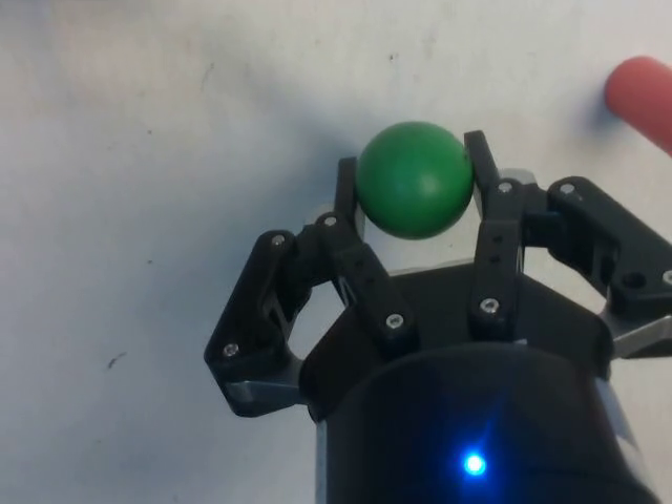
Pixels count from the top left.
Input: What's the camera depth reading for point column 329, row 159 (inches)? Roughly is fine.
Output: 12 inches
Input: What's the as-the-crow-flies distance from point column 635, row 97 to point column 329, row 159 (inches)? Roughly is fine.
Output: 5 inches
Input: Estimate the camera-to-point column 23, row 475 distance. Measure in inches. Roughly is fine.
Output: 16 inches
